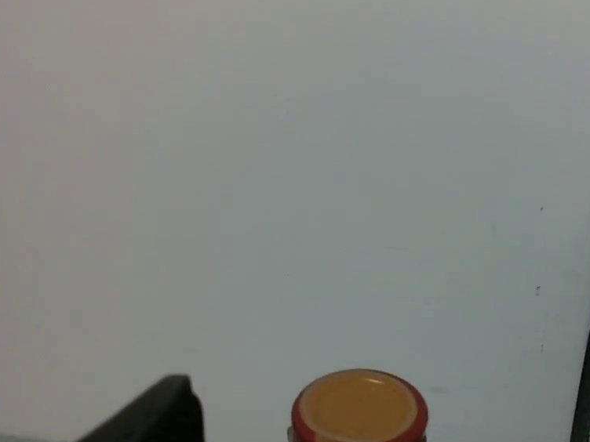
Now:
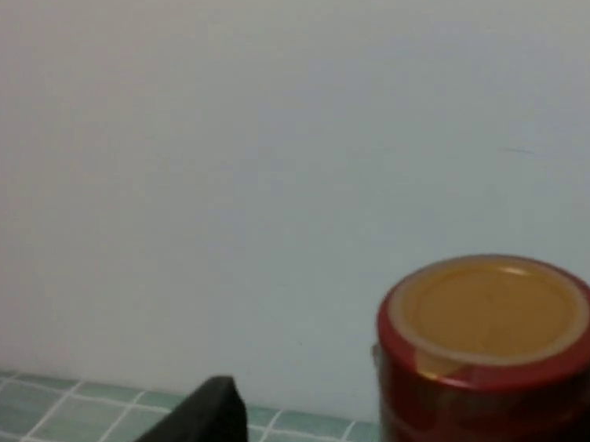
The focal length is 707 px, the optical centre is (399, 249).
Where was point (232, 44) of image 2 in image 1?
[161, 145]
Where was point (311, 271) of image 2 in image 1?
[218, 338]
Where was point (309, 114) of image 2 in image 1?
[225, 207]
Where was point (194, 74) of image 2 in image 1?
[124, 166]
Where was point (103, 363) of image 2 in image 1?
[10, 417]
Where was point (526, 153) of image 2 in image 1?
[404, 250]
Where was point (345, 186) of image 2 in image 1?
[253, 268]
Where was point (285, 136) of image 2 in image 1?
[203, 224]
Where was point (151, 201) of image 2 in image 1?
[73, 271]
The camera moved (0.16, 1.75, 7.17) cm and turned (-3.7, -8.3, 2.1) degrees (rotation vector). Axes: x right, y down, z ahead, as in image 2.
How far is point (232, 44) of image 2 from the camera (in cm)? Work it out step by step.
Same point in image 1: (161, 145)
Lens distortion: small
Without the rotation = (161, 145) rotated by (3.7, 8.3, -2.1) degrees = (264, 109)
Parallax in y = 109 - 44 = 65 px
Pixels from centre = 109 - 249 = -140 px
Depth = (focal length * move down - pixels from centre * move ahead) / parallax = (707 * 1.75 - (-140) * 7.17) / 65 = (1237.25 - (-1003.8)) / 65 = 2241.05 / 65 = 34.5 cm
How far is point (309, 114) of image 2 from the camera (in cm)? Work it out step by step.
Same point in image 1: (225, 207)
Lens distortion: small
Without the rotation = (225, 207) rotated by (3.7, 8.3, -2.1) degrees = (328, 167)
Parallax in y = 167 - 114 = 53 px
Pixels from centre = 167 - 249 = -82 px
Depth = (focal length * move down - pixels from centre * move ahead) / parallax = (707 * 1.75 - (-82) * 7.17) / 53 = (1237.25 - (-587.94)) / 53 = 1825.19 / 53 = 34.4 cm
